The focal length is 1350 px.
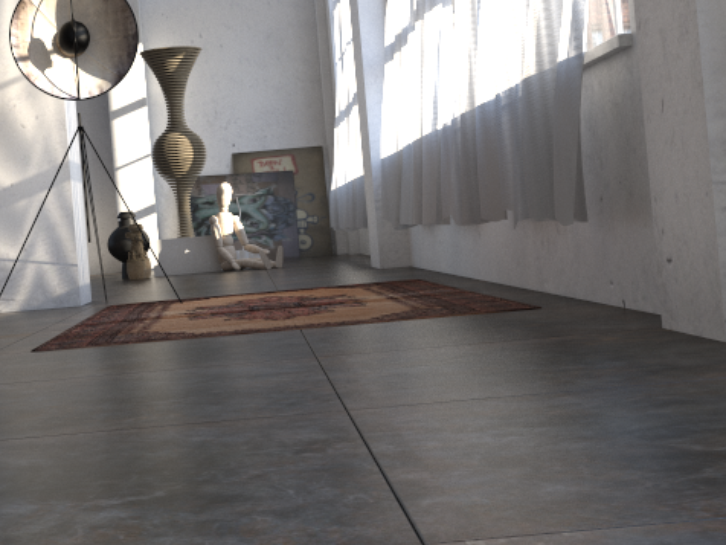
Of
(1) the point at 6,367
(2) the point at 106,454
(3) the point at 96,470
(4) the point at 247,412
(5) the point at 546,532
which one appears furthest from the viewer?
(1) the point at 6,367

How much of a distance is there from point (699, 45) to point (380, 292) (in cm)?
358

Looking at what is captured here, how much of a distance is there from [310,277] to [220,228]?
3812mm

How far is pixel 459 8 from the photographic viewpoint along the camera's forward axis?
21.2 ft

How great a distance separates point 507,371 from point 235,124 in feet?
46.8

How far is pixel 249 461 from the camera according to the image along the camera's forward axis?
2077 millimetres

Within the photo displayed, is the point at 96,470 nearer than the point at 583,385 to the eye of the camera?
Yes

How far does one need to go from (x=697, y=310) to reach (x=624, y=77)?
3.68 ft

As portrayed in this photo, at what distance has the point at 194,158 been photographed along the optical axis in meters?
13.7

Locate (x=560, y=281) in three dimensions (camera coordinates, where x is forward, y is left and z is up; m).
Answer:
(5.44, -0.78, -0.03)

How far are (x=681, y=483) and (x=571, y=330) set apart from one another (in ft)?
7.19

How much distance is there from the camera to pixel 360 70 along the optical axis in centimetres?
1049

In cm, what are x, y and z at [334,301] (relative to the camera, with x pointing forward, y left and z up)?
(622, 13, -13)

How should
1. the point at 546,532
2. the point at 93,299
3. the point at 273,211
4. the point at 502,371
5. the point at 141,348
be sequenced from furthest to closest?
the point at 273,211 → the point at 93,299 → the point at 141,348 → the point at 502,371 → the point at 546,532

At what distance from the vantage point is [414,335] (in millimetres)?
4134

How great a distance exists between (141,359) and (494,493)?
2460 millimetres

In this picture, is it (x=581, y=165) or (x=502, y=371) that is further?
(x=581, y=165)

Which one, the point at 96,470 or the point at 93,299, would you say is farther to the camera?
the point at 93,299

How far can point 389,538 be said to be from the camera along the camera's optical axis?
151 centimetres

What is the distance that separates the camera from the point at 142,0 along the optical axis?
663 inches

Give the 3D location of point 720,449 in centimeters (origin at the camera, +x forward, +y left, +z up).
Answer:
(190, -49, -24)

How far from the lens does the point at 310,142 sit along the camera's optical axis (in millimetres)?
17064

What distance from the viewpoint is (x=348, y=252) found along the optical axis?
16403 millimetres
